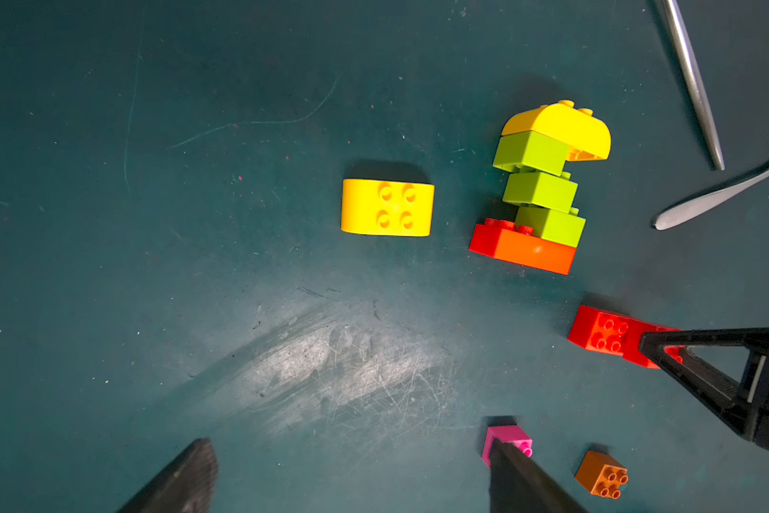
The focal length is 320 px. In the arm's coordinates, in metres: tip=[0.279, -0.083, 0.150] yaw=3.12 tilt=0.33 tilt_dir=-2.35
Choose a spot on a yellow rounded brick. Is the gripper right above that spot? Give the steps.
Yellow rounded brick: pixel (387, 209)
Going straight down, the gripper lands at: (309, 307)
Error right in the picture: about 0.050 m
Error up in the picture: about 0.064 m
Picture right, in the arm's axes = (cos(yaw), sin(yaw)) = (cos(3.12), sin(3.12)) = (-1.000, 0.022)
Picture up, in the arm's axes = (-sin(yaw), cos(yaw)) = (-0.022, -1.000)
Move = error right * picture right + error up * picture up = 0.050 * (-1.000, 0.022) + 0.064 * (-0.022, -1.000) = (-0.051, -0.063) m
New position = tip + move = (0.279, -0.083) + (-0.051, -0.063) = (0.228, -0.146) m
Length of the move = sqrt((-0.051)^2 + (-0.063)^2) = 0.081 m
Lined up (within 0.02 m)? 0.081 >= 0.02, so no
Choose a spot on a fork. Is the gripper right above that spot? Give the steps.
Fork: pixel (675, 215)
Going straight down, the gripper lands at: (309, 307)
Error right in the picture: about 0.318 m
Error up in the picture: about 0.054 m
Picture right, in the arm's axes = (cos(yaw), sin(yaw)) = (cos(3.12), sin(3.12)) = (-1.000, 0.022)
Picture up, in the arm's axes = (-sin(yaw), cos(yaw)) = (-0.022, -1.000)
Move = error right * picture right + error up * picture up = 0.318 * (-1.000, 0.022) + 0.054 * (-0.022, -1.000) = (-0.319, -0.047) m
New position = tip + move = (0.279, -0.083) + (-0.319, -0.047) = (-0.040, -0.130) m
Length of the move = sqrt((-0.319)^2 + (-0.047)^2) = 0.322 m
Lined up (within 0.02 m)? 0.322 >= 0.02, so no
